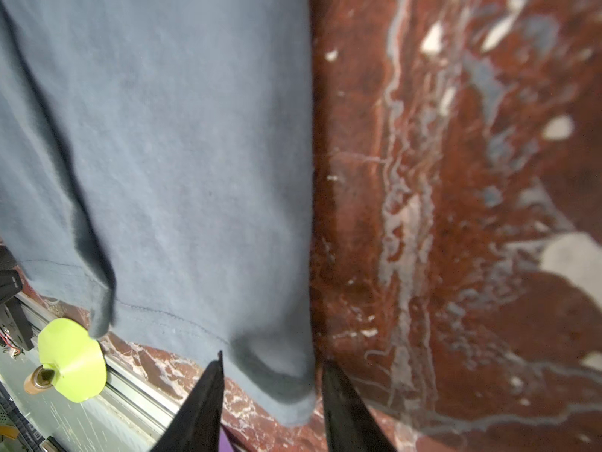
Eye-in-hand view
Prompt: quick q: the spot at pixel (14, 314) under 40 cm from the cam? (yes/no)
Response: Yes

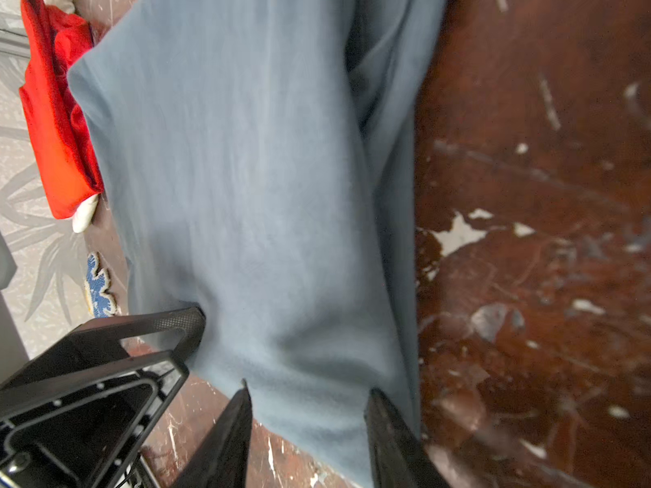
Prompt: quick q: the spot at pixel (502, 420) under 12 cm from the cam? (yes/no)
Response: Yes

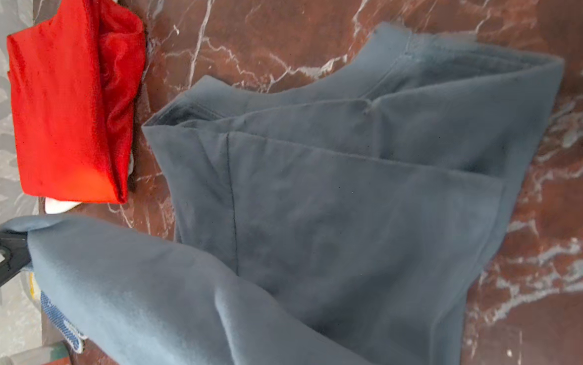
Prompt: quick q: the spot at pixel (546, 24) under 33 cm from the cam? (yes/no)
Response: Yes

